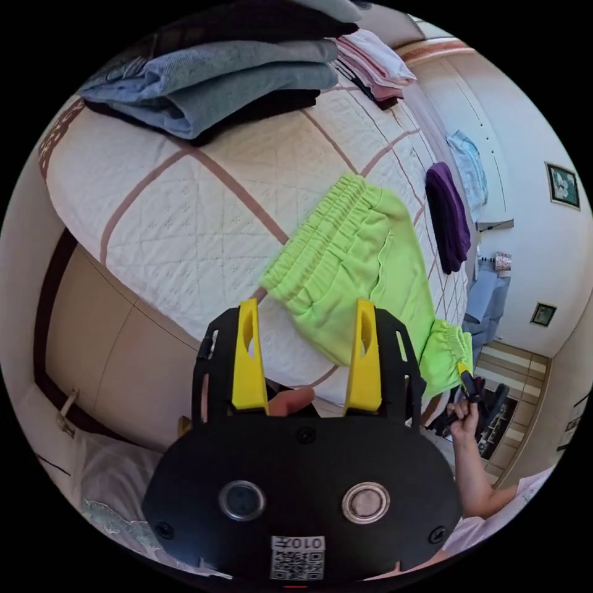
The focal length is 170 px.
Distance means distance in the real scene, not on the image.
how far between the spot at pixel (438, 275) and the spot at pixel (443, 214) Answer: around 222 mm
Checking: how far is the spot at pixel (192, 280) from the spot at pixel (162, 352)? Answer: around 788 mm
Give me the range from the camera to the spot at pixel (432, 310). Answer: around 430 mm
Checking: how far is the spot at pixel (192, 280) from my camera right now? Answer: around 176 mm
